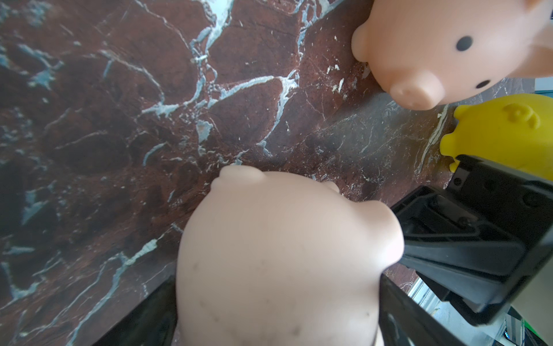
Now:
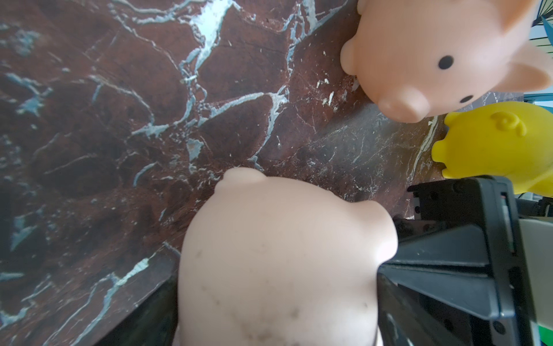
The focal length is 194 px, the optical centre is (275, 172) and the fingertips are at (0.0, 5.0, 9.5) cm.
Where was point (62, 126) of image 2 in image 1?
[73, 101]
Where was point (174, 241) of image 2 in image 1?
[182, 224]
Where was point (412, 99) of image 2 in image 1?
[426, 84]
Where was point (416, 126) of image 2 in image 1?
[426, 118]
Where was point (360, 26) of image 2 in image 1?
[373, 10]
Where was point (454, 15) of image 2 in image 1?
out of view
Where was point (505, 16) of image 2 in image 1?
out of view
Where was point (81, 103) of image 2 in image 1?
[92, 78]
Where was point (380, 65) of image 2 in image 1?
[394, 48]
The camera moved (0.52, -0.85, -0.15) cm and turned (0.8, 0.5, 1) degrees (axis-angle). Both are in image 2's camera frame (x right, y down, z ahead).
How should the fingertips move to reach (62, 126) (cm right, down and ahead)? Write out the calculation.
In image 1: (73, 101)
Lens distortion: small, but non-square pixels can throw off triangulation
Depth ≈ 10.1 cm
Right of the camera ≈ -11.1 cm
Down from the camera ≈ -2.2 cm
Offset = (right, down, depth) − fingertips = (-11.1, -2.2, 10.1) − (0.0, 5.0, 9.5) = (-11.1, -7.2, 0.6) cm
Between the fingers? no
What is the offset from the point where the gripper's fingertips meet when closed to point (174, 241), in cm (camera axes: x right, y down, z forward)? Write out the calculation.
In image 1: (182, 224)
Lens distortion: small, but non-square pixels can throw off triangulation
Depth ≈ 13.4 cm
Right of the camera ≈ -7.0 cm
Down from the camera ≈ 4.5 cm
Offset = (right, down, depth) − fingertips = (-7.0, 4.5, 13.4) − (0.0, 5.0, 9.5) = (-7.0, -0.5, 3.9) cm
Between the fingers? no
